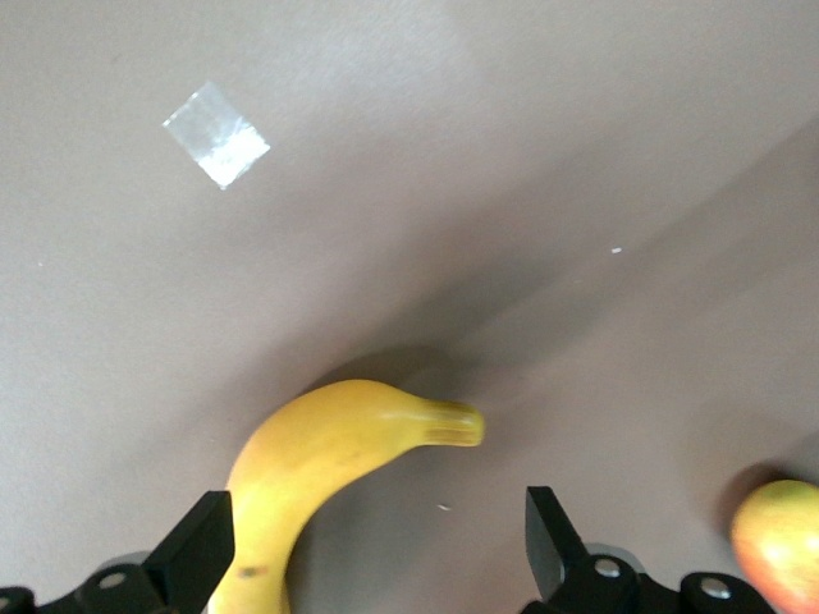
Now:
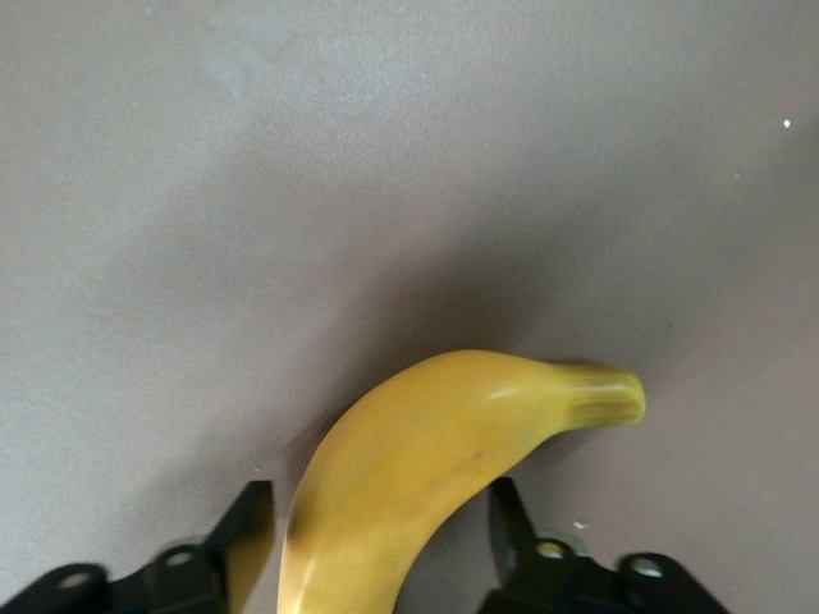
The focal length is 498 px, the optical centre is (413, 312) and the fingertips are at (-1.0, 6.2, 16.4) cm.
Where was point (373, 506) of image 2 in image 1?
[282, 480]
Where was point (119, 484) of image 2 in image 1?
[111, 438]
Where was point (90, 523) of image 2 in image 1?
[87, 462]
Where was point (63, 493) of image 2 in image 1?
[70, 438]
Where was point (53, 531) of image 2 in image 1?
[60, 464]
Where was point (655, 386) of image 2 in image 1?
[506, 419]
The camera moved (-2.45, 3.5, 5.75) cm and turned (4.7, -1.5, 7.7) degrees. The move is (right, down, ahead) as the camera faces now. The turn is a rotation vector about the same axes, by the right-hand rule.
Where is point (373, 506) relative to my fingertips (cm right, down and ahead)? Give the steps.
In image 1: (282, 480)
Lens distortion: small
Corrected for the turn = (282, 480) rotated by (-4.7, 1.5, -7.7) degrees = (319, 541)
Parallax in x = 319 − 373 = -54 px
Pixels from centre = 319 − 413 = -94 px
Depth = (focal length × move right − pixels from centre × move ahead) / parallax = (498 × (-2.45) − (-94) × 5.75) / (-54) = (-1220.1 − (-540.5)) / (-54) = -679.6 / (-54) = 12.6 cm
Right of the camera = (x − centre x) × depth / focal length = (373 − 413) × 12.6 / 498 = -1.0 cm
Down from the camera = (y − centre y) × depth / focal length = (506 − 312) × 12.6 / 498 = 4.9 cm
Offset = (right, down, depth) − fingertips = (-1.0, 4.9, 12.6) − (-1.0, 6.2, 16.4) = (0.0, -1.3, -3.8) cm
Would closing now pinch that exact spot? maybe
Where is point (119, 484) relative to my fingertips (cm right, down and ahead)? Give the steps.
In image 1: (111, 438)
Lens distortion: small
Corrected for the turn = (111, 438) rotated by (-4.7, 1.5, -7.7) degrees = (143, 520)
Parallax in y = 520 − 484 = 36 px
Pixels from centre = 520 − 312 = 208 px
Depth = (focal length × move down − pixels from centre × move ahead) / parallax = (498 × 3.5 − 208 × 5.75) / 36 = (1743 − 1196) / 36 = 547 / 36 = 15.2 cm
Right of the camera = (x − centre x) × depth / focal length = (119 − 413) × 15.2 / 498 = -9.0 cm
Down from the camera = (y − centre y) × depth / focal length = (484 − 312) × 15.2 / 498 = 5.2 cm
Offset = (right, down, depth) − fingertips = (-9.0, 5.2, 15.2) − (-1.0, 6.2, 16.4) = (-8.0, -1.0, -1.2) cm
Would closing now pinch that exact spot? no
